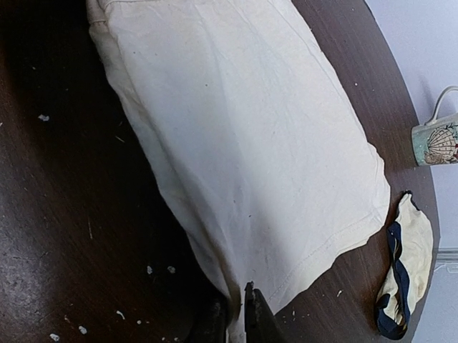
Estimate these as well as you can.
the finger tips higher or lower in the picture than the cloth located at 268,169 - Lower.
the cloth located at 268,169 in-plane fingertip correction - 17 millimetres to the right, 35 millimetres up.
